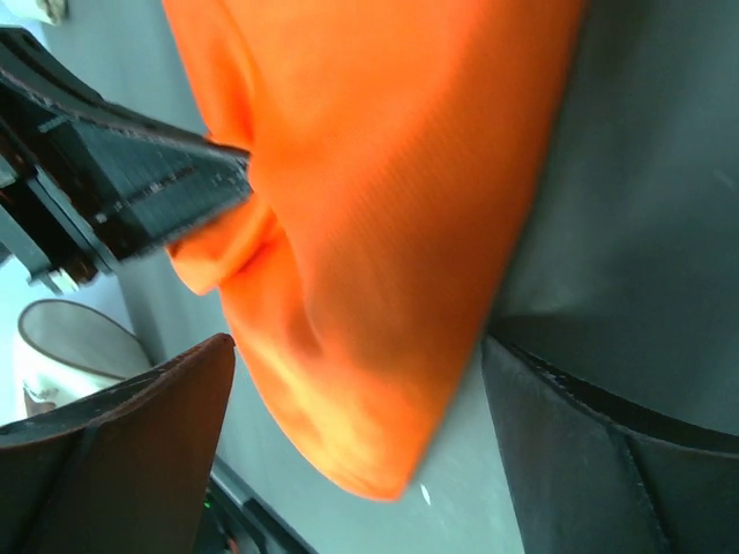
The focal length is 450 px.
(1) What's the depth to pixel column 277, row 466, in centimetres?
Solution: 33.9 centimetres
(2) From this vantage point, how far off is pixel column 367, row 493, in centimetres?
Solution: 19.7 centimetres
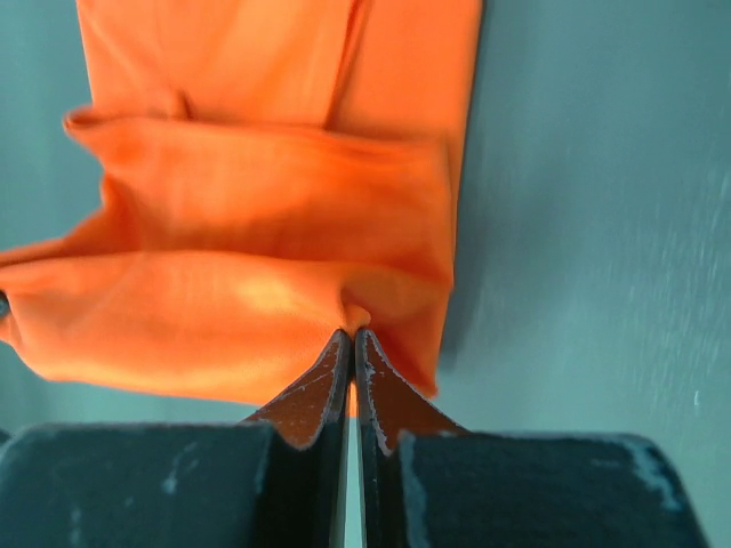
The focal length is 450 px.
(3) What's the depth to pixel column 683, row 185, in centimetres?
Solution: 17.2 centimetres
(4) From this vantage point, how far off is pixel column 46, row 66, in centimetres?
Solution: 30.1 centimetres
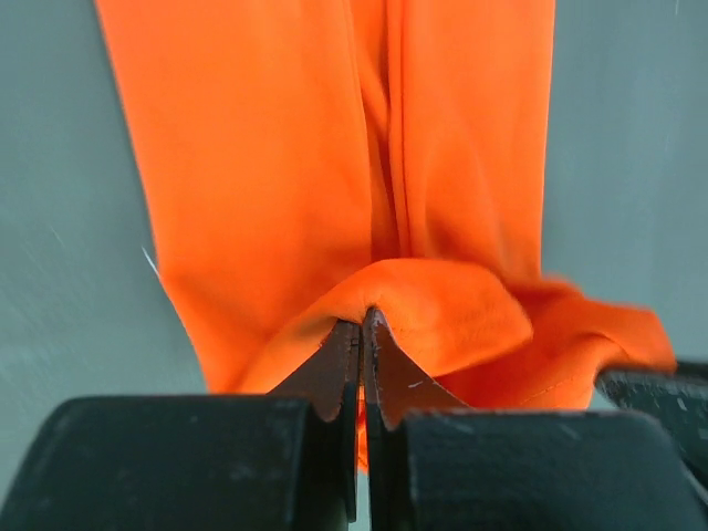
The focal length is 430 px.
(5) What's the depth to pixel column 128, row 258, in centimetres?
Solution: 18.0 centimetres
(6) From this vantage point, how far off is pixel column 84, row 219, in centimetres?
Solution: 17.1 centimetres
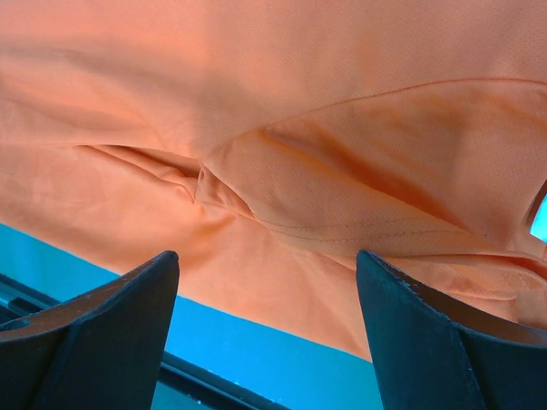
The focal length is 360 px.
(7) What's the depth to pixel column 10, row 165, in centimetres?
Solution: 32.6 centimetres
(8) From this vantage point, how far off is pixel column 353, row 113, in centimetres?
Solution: 17.8 centimetres
